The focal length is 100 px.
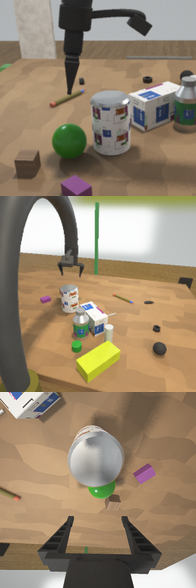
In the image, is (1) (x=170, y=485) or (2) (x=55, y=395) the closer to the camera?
(2) (x=55, y=395)

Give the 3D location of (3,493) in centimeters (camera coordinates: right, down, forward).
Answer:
(-25.1, 1.0, 24.4)

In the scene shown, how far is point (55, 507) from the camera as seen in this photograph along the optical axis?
1.021 feet

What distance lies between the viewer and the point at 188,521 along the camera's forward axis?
17.37 inches

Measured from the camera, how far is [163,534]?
0.492 metres

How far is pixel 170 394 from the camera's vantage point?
17.9 centimetres

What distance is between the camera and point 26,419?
172mm

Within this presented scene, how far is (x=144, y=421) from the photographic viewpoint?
7.82 inches

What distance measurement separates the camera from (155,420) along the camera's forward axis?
0.656 ft

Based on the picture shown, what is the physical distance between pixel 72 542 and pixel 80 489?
1.026ft

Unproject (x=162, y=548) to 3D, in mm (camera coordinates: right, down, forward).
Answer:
(381, 352, 603)

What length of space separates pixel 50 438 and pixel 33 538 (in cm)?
41.6

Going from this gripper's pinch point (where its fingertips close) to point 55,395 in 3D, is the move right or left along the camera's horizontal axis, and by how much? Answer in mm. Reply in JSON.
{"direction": "left", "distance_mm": 60}

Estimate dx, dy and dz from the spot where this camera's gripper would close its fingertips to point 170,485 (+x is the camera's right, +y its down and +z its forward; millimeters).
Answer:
(219, -56, 157)

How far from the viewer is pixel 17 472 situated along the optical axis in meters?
0.228

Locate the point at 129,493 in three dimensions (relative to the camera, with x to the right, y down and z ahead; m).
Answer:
(0.095, 0.013, 0.309)

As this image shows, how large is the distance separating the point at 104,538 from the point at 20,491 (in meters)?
0.386

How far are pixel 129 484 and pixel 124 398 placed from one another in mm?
187

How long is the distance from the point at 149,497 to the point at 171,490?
6.7 centimetres

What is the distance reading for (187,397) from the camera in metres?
0.185

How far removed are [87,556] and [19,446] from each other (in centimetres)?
24.2
